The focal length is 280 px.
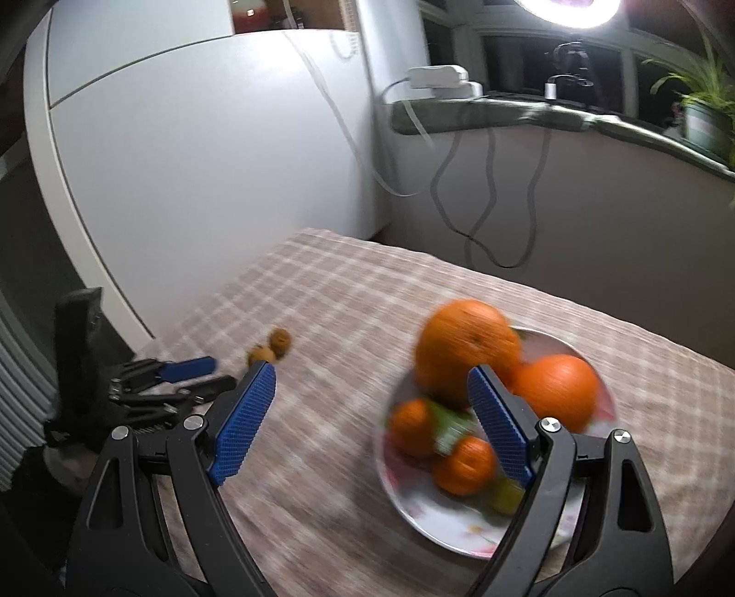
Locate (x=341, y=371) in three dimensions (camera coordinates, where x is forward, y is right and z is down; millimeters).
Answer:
(252, -26, 75)

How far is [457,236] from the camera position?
2.017 ft

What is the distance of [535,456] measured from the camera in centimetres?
6.1

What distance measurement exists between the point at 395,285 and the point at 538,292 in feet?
0.559

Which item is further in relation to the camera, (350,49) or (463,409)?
(350,49)

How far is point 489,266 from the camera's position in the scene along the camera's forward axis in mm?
606

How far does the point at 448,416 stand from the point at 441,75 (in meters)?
0.597

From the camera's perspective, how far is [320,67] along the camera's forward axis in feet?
1.383

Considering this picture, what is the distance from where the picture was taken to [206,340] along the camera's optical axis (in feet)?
1.013

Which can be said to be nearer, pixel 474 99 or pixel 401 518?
pixel 401 518

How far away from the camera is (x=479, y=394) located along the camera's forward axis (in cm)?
10.1

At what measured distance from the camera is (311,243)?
1.485 ft

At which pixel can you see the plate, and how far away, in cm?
(413,505), 12.7 cm

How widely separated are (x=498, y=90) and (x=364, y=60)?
32.45 inches

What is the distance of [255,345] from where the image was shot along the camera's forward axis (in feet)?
0.959

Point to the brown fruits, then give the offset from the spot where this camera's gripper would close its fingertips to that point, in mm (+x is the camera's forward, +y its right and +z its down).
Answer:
(275, 346), offset (140, -96, 20)

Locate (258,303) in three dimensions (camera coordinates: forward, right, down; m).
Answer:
(0.352, -0.147, 0.018)

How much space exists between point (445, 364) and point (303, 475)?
13.4cm

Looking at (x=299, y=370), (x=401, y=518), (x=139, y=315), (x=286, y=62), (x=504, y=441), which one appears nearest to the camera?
(x=504, y=441)
